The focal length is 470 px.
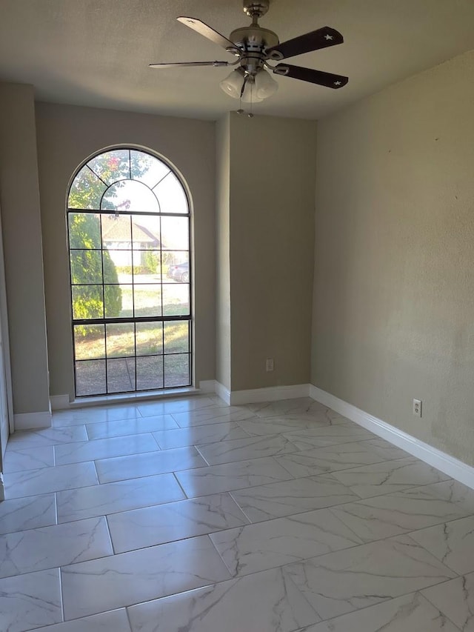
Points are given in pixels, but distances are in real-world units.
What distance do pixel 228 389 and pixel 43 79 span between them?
2843 mm

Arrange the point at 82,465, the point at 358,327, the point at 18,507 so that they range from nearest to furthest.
the point at 18,507 → the point at 82,465 → the point at 358,327

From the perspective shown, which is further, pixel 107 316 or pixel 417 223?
pixel 107 316

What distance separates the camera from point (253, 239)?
4188 millimetres

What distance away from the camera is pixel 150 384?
4523 mm

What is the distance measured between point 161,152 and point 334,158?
1524mm

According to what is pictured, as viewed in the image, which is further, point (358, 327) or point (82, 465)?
point (358, 327)

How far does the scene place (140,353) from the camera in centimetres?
444

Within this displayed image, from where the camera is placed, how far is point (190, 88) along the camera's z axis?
3.37m

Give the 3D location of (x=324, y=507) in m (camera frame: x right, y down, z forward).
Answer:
(0.49, 1.07, 2.62)

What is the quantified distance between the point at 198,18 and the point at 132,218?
212cm

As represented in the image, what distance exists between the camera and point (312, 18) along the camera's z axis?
7.71ft

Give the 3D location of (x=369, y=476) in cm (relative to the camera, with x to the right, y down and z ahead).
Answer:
(84, 101, 297)

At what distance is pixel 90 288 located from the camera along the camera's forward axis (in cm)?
421

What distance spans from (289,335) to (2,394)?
8.06 feet

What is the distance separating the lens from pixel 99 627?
179 centimetres

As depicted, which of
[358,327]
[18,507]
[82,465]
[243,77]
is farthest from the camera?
[358,327]

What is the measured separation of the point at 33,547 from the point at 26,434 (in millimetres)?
1489

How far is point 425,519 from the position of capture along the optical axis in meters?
2.51

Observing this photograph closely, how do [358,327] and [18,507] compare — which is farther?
[358,327]

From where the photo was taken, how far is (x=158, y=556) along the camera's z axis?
2.20 metres

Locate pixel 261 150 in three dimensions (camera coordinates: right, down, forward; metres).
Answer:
(0.21, -1.44, 4.11)

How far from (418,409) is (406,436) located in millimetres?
244
